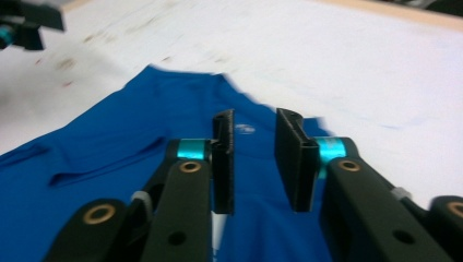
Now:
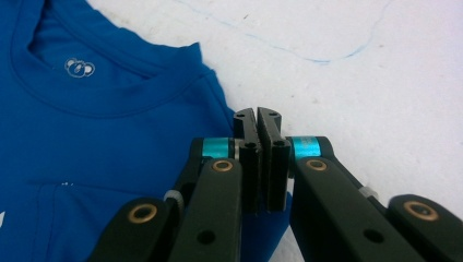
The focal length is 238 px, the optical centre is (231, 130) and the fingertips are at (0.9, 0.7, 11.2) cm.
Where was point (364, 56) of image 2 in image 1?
[422, 126]
